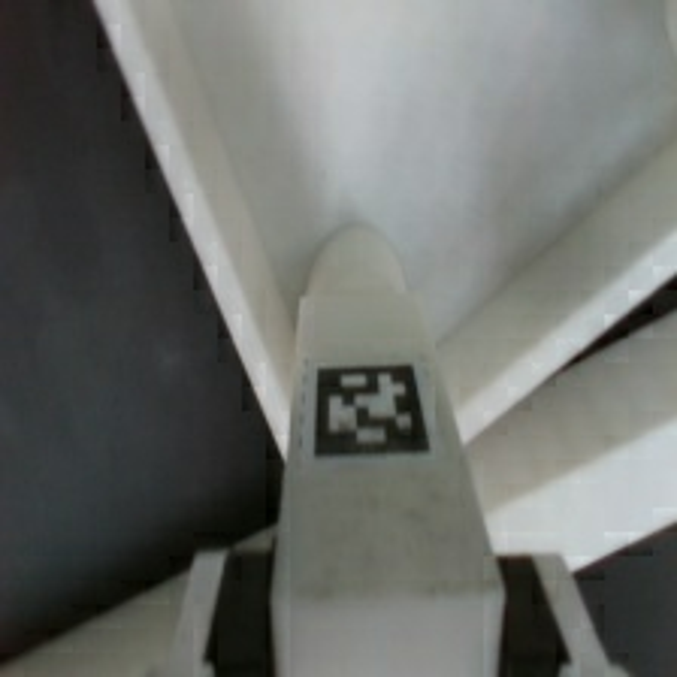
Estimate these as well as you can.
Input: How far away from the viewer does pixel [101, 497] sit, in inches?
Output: 6.8 in.
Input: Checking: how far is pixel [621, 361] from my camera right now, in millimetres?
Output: 156 mm.
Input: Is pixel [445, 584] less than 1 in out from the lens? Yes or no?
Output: No.
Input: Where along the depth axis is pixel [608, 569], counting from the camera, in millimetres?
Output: 179 mm.
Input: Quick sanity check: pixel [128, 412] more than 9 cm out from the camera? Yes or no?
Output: Yes.
